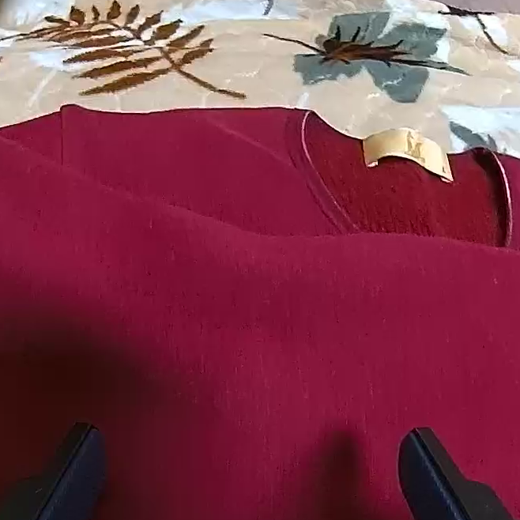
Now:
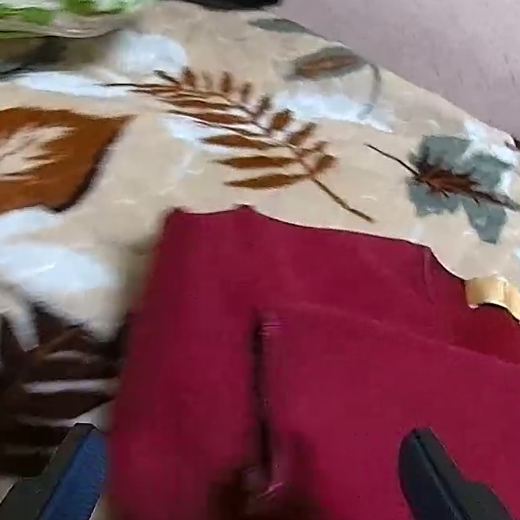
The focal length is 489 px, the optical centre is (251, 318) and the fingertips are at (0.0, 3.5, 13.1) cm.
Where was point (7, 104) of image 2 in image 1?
out of view
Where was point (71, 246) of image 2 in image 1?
out of view
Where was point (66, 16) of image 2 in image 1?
out of view
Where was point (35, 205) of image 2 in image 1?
out of view
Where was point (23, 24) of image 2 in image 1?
out of view
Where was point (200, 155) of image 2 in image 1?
[60, 75]
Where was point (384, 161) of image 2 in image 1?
[279, 44]
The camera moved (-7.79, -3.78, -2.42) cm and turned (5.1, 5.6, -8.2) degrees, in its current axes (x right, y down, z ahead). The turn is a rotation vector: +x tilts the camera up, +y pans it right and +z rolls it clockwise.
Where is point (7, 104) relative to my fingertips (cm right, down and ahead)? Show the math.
Same point in image 1: out of view, so can't triangulate
Depth ≈ 22.1 cm
Right of the camera ≈ -13.1 cm
Down from the camera ≈ -11.5 cm
Offset = (right, down, depth) − fingertips = (-13.1, -11.5, 22.1) − (0.0, 3.5, 13.1) = (-13.1, -15.0, 9.0) cm
Between the fingers? no
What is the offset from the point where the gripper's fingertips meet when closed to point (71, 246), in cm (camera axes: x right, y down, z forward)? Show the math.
Same point in image 1: out of view, so can't triangulate
Depth ≈ 18.2 cm
Right of the camera ≈ -7.1 cm
Down from the camera ≈ -2.8 cm
Offset = (right, down, depth) − fingertips = (-7.1, -2.8, 18.2) − (0.0, 3.5, 13.1) = (-7.1, -6.3, 5.1) cm
Between the fingers? no
